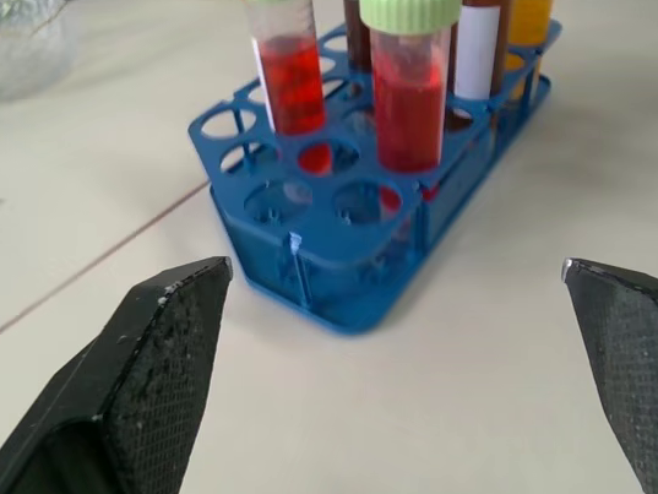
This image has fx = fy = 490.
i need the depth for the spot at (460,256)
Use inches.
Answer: 8.8 in
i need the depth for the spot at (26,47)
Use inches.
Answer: 15.9 in
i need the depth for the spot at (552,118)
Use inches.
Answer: 11.6 in
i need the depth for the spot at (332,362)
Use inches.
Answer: 7.6 in
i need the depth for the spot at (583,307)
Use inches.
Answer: 3.6 in
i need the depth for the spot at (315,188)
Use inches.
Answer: 8.0 in
